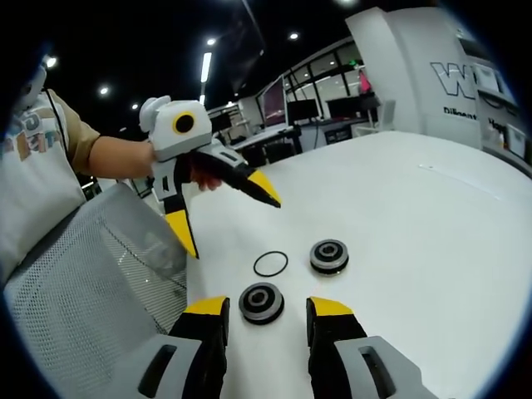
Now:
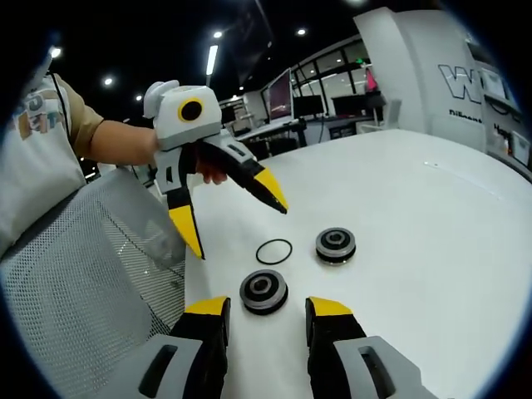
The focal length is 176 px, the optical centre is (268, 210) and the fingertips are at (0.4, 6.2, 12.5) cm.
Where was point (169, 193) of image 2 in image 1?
[165, 199]
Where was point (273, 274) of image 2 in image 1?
[269, 287]
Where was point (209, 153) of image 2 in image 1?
[202, 162]
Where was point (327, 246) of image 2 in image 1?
[320, 258]
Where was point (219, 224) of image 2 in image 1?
[216, 232]
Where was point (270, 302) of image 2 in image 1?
[267, 313]
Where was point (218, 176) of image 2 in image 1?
[212, 182]
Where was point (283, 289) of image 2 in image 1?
[280, 301]
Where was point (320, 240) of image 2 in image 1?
[314, 253]
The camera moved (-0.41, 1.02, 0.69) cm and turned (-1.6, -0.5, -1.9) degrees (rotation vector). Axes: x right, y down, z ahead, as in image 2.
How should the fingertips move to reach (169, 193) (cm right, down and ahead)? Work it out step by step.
Match in image 1: (165, 199)
Lens distortion: too large to triangulate
Estimated depth ≈ 14.4 cm
Right of the camera ≈ -9.2 cm
Down from the camera ≈ -1.6 cm
Offset = (right, down, depth) − fingertips = (-9.2, -1.6, 14.4) − (0.4, 6.2, 12.5) = (-9.6, -7.8, 1.9) cm
Would the fingertips close on that exact spot? no
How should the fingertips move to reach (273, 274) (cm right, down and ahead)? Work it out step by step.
Match in image 1: (269, 287)
Lens distortion: small
With the camera's turn undone = (269, 287) rotated by (1.6, 0.5, 1.9) degrees = (268, 281)
Parallax in y = 281 − 274 = 7 px, too small to triangulate
Estimated depth ≈ 15.2 cm
Right of the camera ≈ 0.4 cm
Down from the camera ≈ 5.8 cm
Offset = (right, down, depth) − fingertips = (0.4, 5.8, 15.2) − (0.4, 6.2, 12.5) = (0.0, -0.4, 2.7) cm
Would the fingertips close on that exact spot? no
